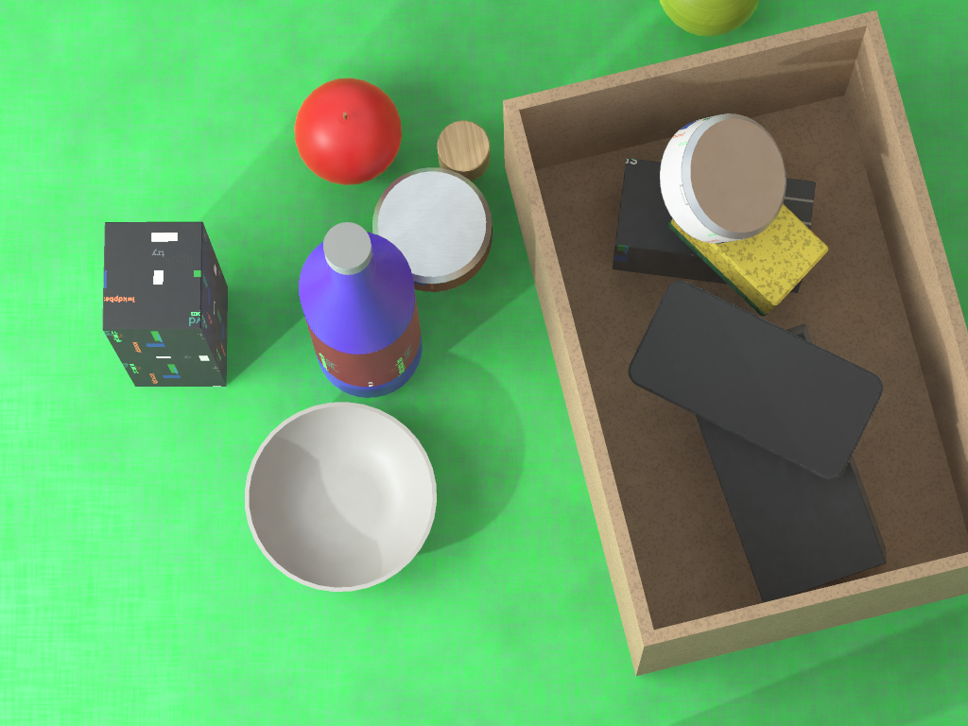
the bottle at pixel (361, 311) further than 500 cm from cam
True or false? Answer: false
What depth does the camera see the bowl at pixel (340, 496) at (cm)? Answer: 240 cm
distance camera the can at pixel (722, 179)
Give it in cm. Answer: 227 cm
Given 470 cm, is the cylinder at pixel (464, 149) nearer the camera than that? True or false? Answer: true
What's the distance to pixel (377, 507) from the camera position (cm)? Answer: 240 cm
